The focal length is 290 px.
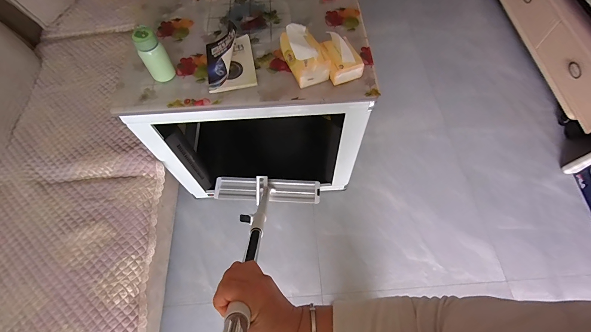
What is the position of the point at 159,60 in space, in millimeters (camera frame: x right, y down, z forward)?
(-396, -309, 839)

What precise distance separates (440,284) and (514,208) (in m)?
0.575

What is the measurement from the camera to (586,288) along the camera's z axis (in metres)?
1.213

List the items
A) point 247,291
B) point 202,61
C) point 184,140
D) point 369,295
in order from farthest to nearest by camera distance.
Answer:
point 369,295 > point 184,140 > point 202,61 > point 247,291

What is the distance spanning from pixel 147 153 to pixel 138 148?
3.8cm

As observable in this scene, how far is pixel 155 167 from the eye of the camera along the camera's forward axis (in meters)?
1.085

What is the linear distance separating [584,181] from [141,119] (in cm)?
198.0

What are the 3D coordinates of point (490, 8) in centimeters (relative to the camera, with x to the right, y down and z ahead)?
(141.4, -114.0, 208.6)

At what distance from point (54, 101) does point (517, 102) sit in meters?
2.382

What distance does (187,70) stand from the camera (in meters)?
0.918

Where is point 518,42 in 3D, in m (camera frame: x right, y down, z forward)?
(1.454, -0.807, 1.872)

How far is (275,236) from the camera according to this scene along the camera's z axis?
139.4 centimetres

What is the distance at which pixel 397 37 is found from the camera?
188.1cm

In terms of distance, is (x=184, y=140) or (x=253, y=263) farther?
(x=184, y=140)

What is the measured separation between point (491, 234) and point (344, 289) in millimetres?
757

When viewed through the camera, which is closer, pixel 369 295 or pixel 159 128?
pixel 159 128

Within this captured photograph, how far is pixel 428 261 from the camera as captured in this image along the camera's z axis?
1298mm

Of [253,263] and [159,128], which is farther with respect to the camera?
[159,128]

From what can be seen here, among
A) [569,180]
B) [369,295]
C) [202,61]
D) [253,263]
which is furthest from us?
[569,180]

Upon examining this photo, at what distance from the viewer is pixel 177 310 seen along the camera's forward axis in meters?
1.207

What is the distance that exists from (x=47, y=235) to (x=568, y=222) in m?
2.164

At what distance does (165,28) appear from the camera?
1.036 meters

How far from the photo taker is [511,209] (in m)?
1.424
